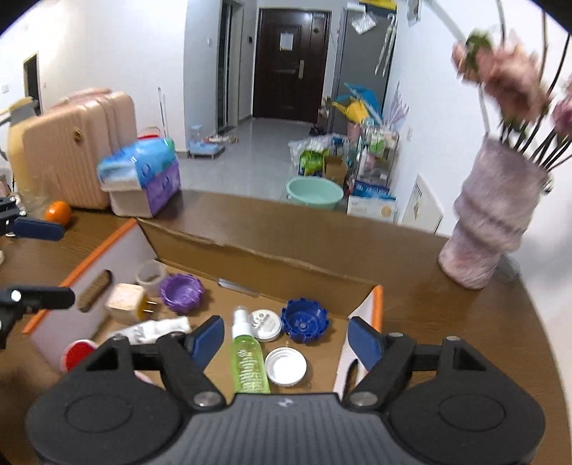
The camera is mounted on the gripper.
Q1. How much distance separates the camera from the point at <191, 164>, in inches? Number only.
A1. 102.6

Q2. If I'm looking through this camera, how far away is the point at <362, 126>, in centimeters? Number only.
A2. 182.9

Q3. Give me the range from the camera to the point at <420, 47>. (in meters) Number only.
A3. 1.159

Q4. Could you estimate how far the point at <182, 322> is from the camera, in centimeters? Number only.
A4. 27.0

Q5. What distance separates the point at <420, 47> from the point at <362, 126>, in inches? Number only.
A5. 32.0

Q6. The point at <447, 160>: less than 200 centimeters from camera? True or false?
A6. True

